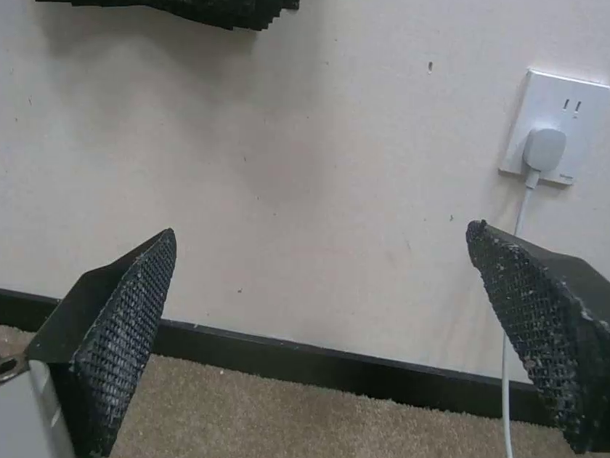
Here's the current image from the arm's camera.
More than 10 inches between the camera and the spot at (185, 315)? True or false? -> True
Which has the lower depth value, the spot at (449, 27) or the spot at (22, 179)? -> Closer: the spot at (449, 27)
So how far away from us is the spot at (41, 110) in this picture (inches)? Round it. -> Close to 17 inches.
